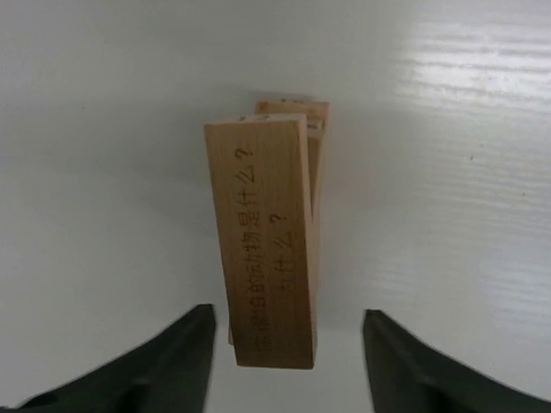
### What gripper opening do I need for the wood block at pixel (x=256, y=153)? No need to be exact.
About 25 mm

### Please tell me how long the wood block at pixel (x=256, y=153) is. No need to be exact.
About 75 mm

